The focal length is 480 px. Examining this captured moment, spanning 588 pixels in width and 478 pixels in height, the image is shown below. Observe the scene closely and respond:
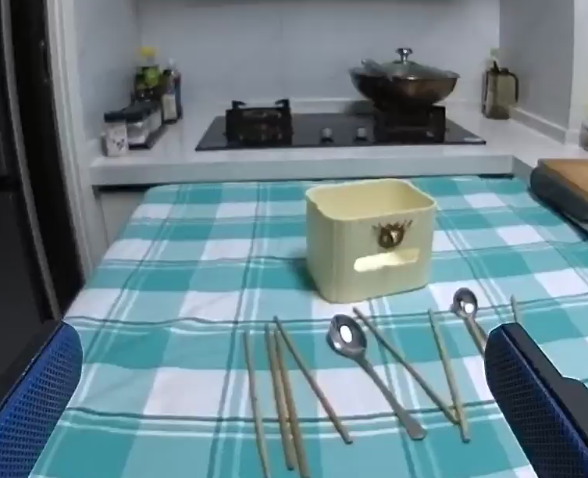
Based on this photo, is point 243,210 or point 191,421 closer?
point 191,421

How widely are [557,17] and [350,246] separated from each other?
3.428ft

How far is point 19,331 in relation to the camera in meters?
1.19

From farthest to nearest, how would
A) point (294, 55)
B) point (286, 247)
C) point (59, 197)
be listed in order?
point (294, 55), point (59, 197), point (286, 247)

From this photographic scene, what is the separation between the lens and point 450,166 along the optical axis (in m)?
1.09

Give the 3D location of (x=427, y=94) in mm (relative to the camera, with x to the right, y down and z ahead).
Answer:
(364, -383, 1228)

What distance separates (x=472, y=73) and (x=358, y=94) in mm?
429

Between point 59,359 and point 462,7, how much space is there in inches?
67.32

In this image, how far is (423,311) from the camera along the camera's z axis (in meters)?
0.62

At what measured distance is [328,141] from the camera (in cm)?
120.6

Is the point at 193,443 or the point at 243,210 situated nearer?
the point at 193,443

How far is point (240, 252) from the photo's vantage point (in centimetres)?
78.5

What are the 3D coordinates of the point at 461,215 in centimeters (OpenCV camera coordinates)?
(32.6, -4.2, 90.3)

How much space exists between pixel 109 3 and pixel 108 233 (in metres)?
0.64

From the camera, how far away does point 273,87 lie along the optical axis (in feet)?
5.14

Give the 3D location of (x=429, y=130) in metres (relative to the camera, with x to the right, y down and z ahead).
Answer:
(0.379, -0.295, 1.279)

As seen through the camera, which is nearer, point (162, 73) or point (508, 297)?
point (508, 297)

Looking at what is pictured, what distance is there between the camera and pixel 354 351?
1.774ft

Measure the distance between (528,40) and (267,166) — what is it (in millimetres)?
950

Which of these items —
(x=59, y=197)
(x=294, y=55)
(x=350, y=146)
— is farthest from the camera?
(x=294, y=55)

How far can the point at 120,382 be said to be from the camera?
0.50 metres

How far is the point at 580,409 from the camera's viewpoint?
7.6 centimetres

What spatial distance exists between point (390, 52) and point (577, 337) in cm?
124.9
